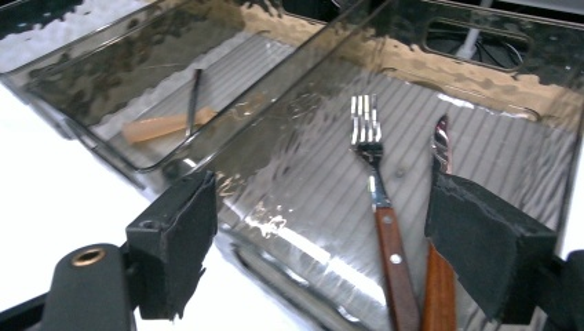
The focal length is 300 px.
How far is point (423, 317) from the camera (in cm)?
16.2
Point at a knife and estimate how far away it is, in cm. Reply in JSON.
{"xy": [438, 313], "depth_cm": 15.5}
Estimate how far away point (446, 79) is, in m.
0.283
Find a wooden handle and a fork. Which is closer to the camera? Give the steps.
Wooden handle: at (437, 293), depth ≈ 16.1 cm
Fork: at (365, 135), depth ≈ 25.8 cm
Comparison: 16.1 < 25.8
Answer: wooden handle
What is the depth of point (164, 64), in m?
0.307
